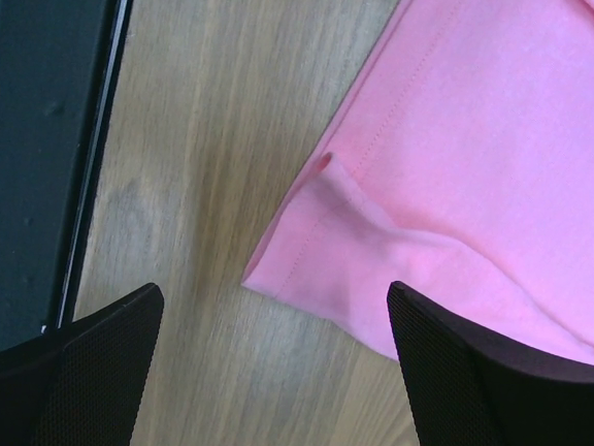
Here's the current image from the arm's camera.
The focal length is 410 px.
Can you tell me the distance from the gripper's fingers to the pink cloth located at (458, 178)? Approx. 0.107 meters
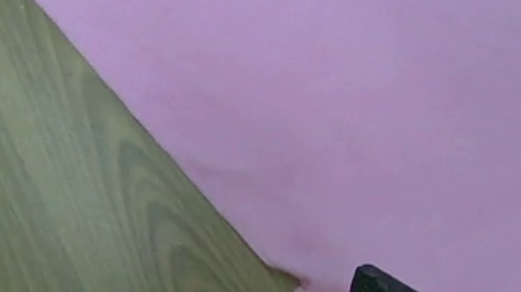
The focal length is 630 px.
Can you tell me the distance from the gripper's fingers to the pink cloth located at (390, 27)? Approx. 0.159 meters
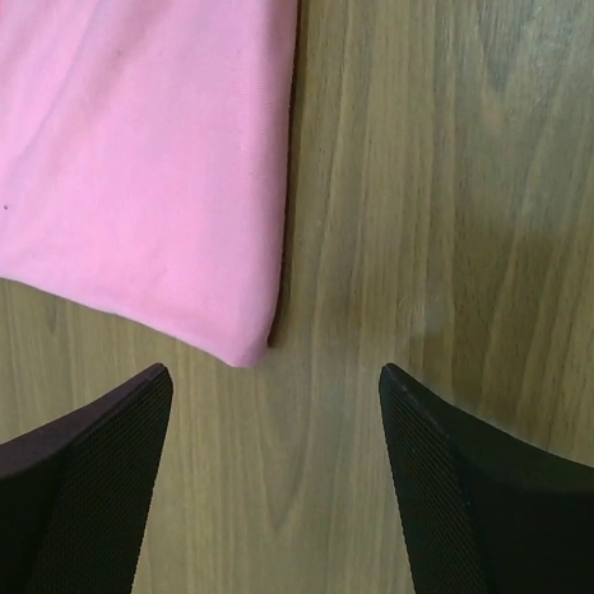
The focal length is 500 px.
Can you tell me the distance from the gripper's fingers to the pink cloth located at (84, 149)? Approx. 0.120 meters
